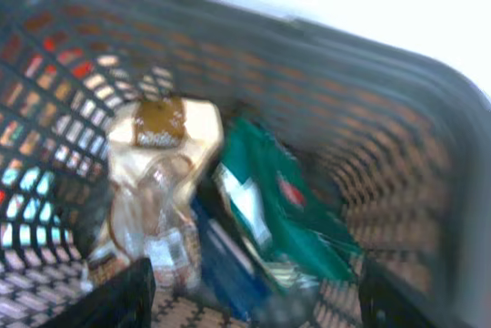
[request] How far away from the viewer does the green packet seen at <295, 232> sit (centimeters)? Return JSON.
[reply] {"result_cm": 27.2}
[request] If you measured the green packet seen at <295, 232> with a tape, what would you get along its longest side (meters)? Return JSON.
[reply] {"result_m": 0.172}
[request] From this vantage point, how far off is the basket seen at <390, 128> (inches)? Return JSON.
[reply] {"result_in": 10.8}
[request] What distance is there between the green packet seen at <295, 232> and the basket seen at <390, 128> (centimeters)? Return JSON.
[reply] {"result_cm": 13.1}
